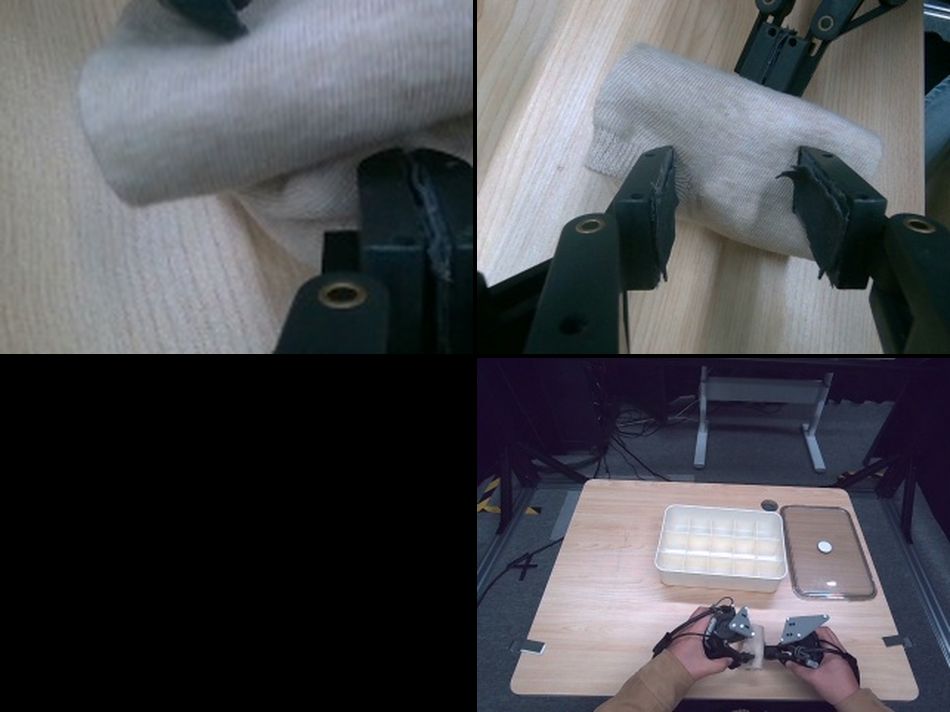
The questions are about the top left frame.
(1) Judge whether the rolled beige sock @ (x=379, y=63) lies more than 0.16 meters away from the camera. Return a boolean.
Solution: False
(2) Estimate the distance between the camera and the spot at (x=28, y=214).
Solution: 0.135 meters.
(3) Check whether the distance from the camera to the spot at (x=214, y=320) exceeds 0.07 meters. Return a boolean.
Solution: True
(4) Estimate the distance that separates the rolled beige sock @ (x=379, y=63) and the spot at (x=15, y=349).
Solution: 0.091 meters.
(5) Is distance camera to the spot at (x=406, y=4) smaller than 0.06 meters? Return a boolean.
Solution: False
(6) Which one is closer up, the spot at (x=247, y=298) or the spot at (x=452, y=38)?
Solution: The spot at (x=452, y=38).
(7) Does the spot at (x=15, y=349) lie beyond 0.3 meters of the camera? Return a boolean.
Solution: False
